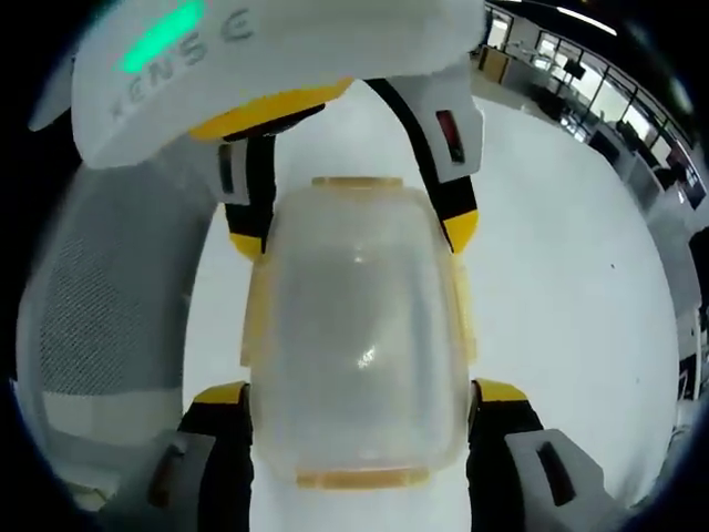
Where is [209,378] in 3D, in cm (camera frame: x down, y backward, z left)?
(9.4, -15.6, 13.0)

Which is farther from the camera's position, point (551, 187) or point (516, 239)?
point (551, 187)

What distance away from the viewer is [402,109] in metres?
0.066

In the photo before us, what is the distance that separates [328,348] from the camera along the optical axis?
0.142 m

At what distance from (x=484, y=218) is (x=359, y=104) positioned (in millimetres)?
298

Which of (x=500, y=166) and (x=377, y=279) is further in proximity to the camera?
(x=500, y=166)

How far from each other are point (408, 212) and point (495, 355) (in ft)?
0.476

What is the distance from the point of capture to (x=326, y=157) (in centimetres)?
26.5

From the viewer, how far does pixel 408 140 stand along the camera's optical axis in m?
0.289

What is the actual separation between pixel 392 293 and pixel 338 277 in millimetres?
39

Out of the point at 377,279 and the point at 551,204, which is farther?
the point at 551,204

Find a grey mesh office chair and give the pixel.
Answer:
(99, 310)

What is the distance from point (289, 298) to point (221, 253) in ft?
0.364

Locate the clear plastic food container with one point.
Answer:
(357, 333)

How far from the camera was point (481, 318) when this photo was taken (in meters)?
0.183

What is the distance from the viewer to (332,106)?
33.5cm

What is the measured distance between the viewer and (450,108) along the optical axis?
63 mm

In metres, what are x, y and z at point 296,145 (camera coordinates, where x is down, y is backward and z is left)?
(-0.170, -0.278, 0.086)

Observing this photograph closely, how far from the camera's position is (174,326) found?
0.181m
